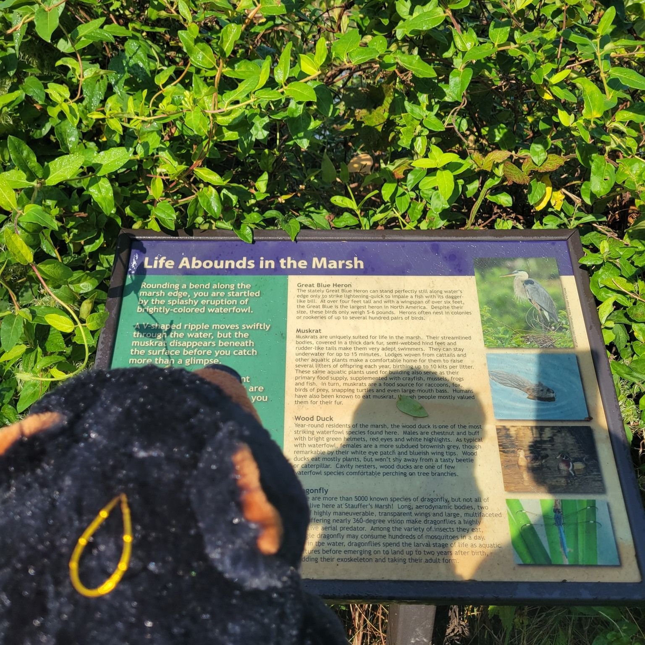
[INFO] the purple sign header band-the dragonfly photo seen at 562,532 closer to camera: the dragonfly photo
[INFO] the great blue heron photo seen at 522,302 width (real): 13.2 centimetres
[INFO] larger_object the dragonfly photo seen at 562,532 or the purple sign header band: the purple sign header band
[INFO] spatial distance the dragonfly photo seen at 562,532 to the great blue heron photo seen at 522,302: 29.9 centimetres
